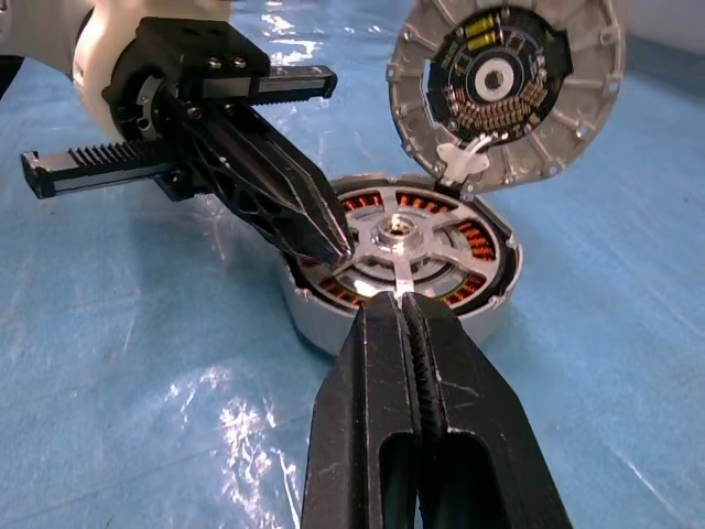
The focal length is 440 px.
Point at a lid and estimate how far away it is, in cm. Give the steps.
Pixel: (505, 87)
Edge pixels: (390, 96), (616, 96)
Apparent span = 616 - 390 = 226 px
Physical span ≈ 8.9 cm
Depth = focal length * physical span / apparent span = 440 * 8.9 / 226 = 17.3 cm
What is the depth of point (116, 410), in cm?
14.7
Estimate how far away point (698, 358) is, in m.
0.178
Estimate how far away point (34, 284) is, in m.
0.189
